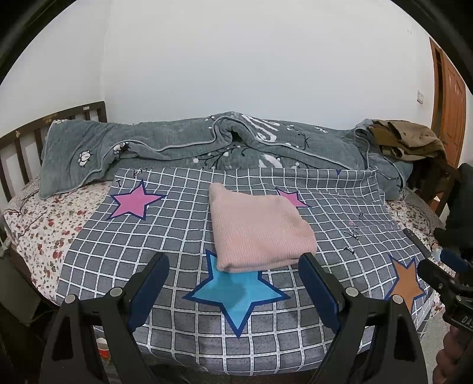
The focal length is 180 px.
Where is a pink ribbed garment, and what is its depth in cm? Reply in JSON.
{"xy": [260, 229], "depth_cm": 33.8}
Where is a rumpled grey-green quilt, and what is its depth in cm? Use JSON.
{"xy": [177, 145], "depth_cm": 61.1}
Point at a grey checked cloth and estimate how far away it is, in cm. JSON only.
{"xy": [148, 236], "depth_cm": 36.5}
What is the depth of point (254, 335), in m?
0.234
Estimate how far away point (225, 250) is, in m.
0.299
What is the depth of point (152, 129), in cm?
65.7
